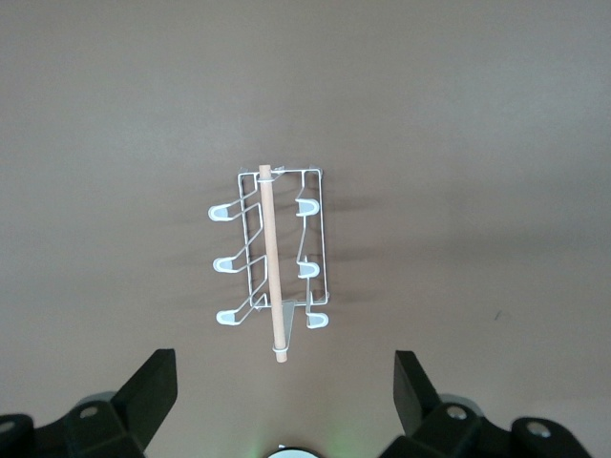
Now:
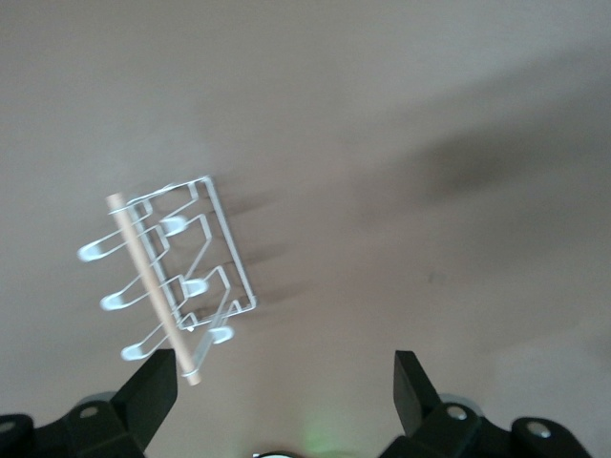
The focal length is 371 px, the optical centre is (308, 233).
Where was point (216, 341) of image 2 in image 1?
[310, 325]
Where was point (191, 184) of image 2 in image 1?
[303, 172]
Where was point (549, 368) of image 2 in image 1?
[587, 431]
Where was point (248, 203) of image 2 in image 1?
[349, 203]
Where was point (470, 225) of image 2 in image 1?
[548, 274]
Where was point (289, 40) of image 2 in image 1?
[431, 63]
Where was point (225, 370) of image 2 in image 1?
hidden
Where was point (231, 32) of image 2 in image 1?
[380, 43]
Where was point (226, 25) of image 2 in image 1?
[377, 35]
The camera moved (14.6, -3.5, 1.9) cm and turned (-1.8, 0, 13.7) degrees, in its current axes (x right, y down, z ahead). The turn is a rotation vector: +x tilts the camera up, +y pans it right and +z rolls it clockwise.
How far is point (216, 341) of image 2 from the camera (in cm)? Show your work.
Same point in image 1: (310, 325)
Lens distortion: small
Corrected for the turn = (310, 325) rotated by (1.8, 0, -13.7) degrees = (330, 310)
Parallax in x = 330 - 216 = 114 px
Pixels from centre = 330 - 308 = 22 px
Depth = (focal length · move right - pixels from centre · move ahead) / parallax = (371 · 14.6 - 22 · 1.9) / 114 = (5416.6 - 41.8) / 114 = 5374.8 / 114 = 47.1 cm
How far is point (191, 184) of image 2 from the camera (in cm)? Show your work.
Same point in image 1: (303, 172)
Lens distortion: small
Corrected for the turn = (303, 172) rotated by (1.8, 0, -13.7) degrees = (287, 163)
Parallax in x = 287 - 191 = 96 px
Pixels from centre = 287 - 308 = -21 px
Depth = (focal length · move right - pixels from centre · move ahead) / parallax = (371 · 14.6 - (-21) · 1.9) / 96 = (5416.6 - (-39.9)) / 96 = 5456.5 / 96 = 56.8 cm
